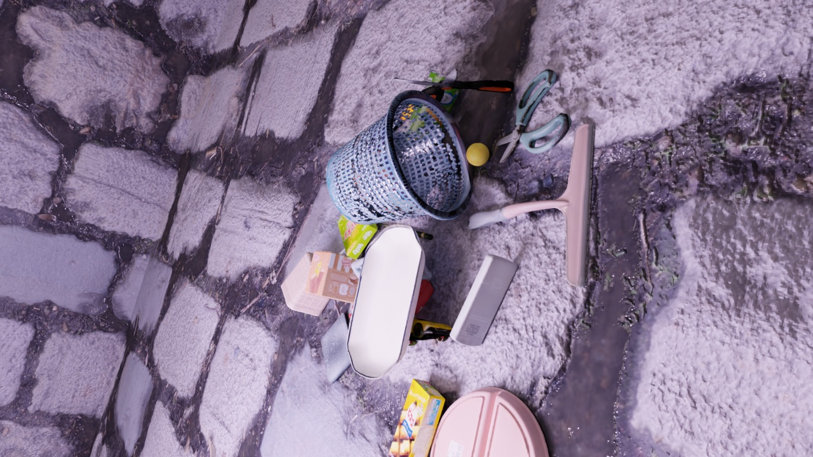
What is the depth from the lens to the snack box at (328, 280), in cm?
124.5
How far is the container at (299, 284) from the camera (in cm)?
132.9
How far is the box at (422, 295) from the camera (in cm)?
109.5
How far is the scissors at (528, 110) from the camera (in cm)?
93.4
